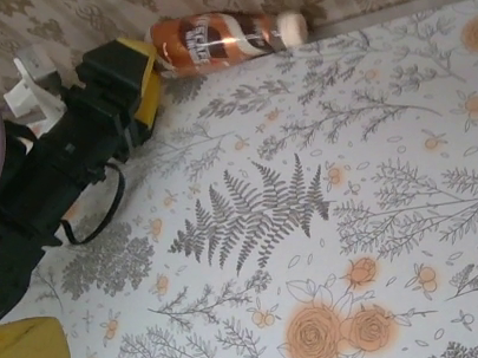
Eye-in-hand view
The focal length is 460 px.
A point further along the ray from the white cap near column 292, row 24 past the brownish bottle near column 197, row 45 lies on which side of the brownish bottle near column 197, row 45, right or left?
a: right
b: left
b: left
If the brownish bottle near column 197, row 45 slid into the white cap near column 292, row 24, which way would the white cap near column 292, row 24 get knocked from the camera's view, left or right?
a: right
b: left
a: right
